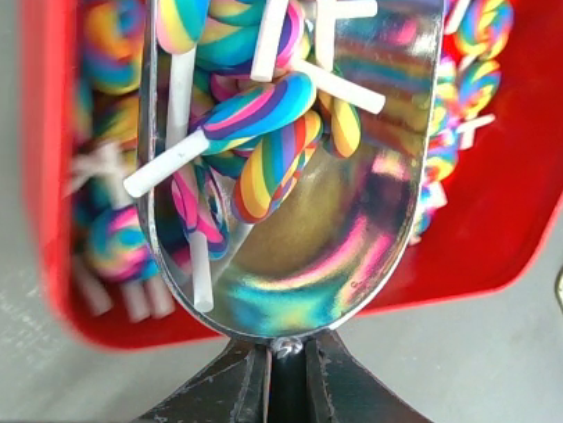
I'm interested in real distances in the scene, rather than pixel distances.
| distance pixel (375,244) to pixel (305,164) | 1.0 inches |
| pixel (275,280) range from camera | 4.8 inches |
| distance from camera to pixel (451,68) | 8.7 inches |
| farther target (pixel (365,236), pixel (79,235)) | pixel (79,235) |
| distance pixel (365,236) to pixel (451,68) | 4.9 inches |
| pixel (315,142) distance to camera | 5.0 inches |
